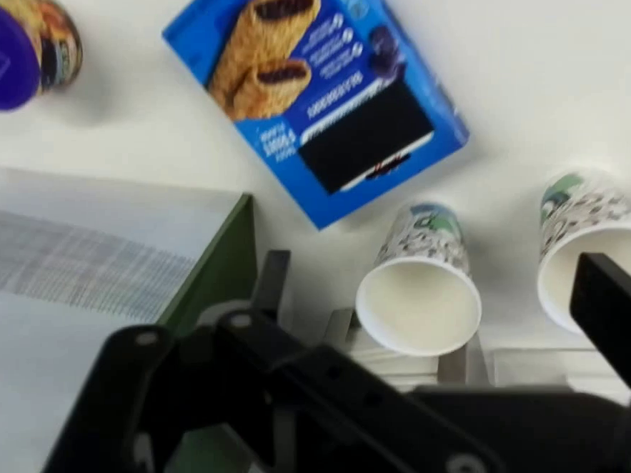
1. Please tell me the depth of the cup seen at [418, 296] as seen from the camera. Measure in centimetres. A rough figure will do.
41 cm.
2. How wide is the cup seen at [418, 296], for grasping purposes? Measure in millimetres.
83 mm.
